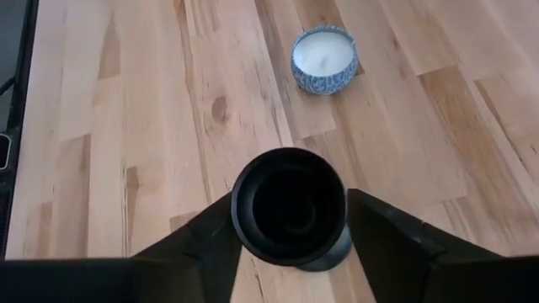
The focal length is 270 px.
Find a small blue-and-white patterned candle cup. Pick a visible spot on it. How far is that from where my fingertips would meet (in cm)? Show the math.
Where the fingertips would meet: at (301, 199), depth ≈ 10.9 cm
Small blue-and-white patterned candle cup: at (324, 64), depth ≈ 25.7 cm
Forward = object depth - fingertip depth = 25.7 - 10.9 = 14.8 cm
Right of the fingertips ≈ 3.6 cm
Down from the fingertips ≈ -10.2 cm
Total distance = √(forward² + right² + down²) = √(14.8² + 3.6² + (-10.2)²) = 18.3 cm
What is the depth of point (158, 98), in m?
0.315
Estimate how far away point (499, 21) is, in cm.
27.1
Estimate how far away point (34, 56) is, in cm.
37.7
